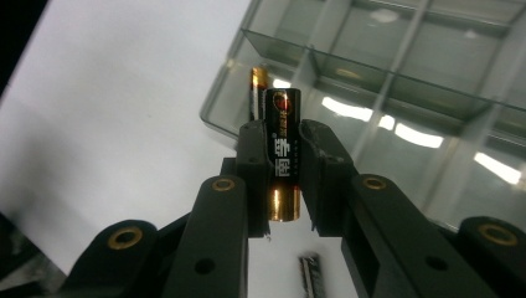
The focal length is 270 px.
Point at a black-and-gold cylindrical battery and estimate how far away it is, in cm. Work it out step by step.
Position in the image: (282, 102)
Edges: (282, 88), (282, 220)
Span in the image = 220 - 88 = 132 px
Actual span ≈ 5.5 cm
Depth = focal length · actual span / span in the image = 270 · 5.5 / 132 = 11.2 cm
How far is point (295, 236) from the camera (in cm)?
18.3
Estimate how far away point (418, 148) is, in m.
0.166
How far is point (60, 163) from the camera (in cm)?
27.1
